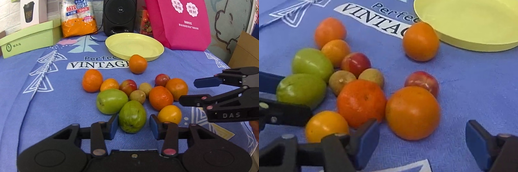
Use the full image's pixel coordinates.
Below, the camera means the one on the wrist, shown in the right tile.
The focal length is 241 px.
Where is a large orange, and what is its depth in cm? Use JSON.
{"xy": [413, 112], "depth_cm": 17.7}
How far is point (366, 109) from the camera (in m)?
0.18
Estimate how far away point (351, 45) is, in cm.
29.0
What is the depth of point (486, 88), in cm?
24.6
